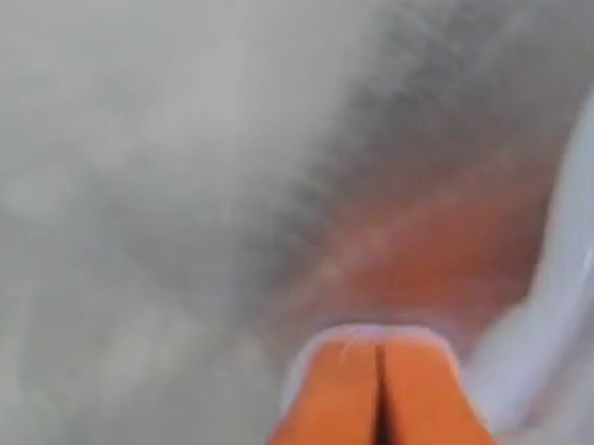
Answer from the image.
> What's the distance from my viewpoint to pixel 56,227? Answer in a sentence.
The camera sees pixel 56,227 at a depth of 4.5in.
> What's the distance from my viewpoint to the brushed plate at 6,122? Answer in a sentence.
The camera sees the brushed plate at 6,122 at a depth of 4.4in.
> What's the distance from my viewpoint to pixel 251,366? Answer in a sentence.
The camera sees pixel 251,366 at a depth of 4.7in.
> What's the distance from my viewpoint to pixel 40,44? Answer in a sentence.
The camera sees pixel 40,44 at a depth of 4.3in.
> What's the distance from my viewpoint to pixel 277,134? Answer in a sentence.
The camera sees pixel 277,134 at a depth of 4.3in.
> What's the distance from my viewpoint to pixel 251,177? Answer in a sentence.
The camera sees pixel 251,177 at a depth of 4.3in.
